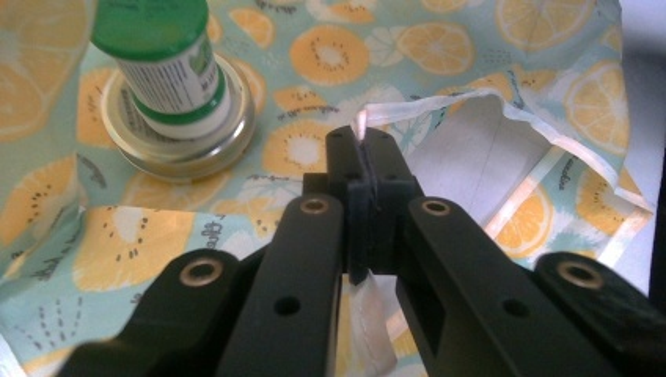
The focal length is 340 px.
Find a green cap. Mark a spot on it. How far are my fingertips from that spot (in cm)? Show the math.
Where the fingertips would meet: pixel (347, 173), depth: about 10.8 cm
Green cap: pixel (146, 29), depth: about 11.4 cm
Forward = object depth - fingertip depth = 11.4 - 10.8 = 0.6 cm
Right of the fingertips: about -6.8 cm
Down from the fingertips: about -4.9 cm
Total distance = sqrt(forward^2 + right^2 + down^2) = sqrt(0.6^2 + (-6.8)^2 + (-4.9)^2) = 8.4 cm
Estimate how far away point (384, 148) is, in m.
0.107
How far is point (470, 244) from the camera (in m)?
0.069
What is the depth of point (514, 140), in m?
0.205
